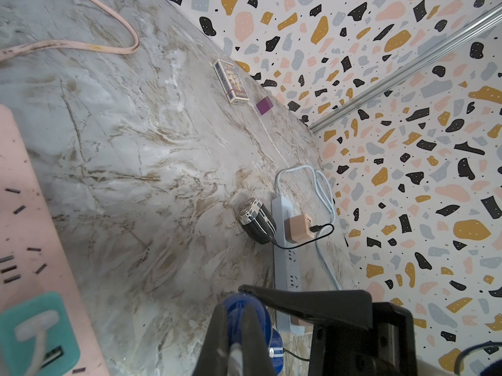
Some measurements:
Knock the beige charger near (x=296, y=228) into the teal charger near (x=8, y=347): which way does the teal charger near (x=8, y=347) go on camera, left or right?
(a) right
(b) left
(b)
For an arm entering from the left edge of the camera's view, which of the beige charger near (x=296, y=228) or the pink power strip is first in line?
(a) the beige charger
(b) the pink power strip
(b)
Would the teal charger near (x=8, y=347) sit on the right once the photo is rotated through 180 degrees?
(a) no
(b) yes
(b)
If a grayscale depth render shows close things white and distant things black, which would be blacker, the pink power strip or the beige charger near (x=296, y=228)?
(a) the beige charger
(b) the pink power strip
(a)
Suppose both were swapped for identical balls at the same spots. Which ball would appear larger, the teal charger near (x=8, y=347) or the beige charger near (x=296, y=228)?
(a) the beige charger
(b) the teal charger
(b)
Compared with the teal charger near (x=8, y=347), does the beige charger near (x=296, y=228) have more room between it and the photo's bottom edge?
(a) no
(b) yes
(b)
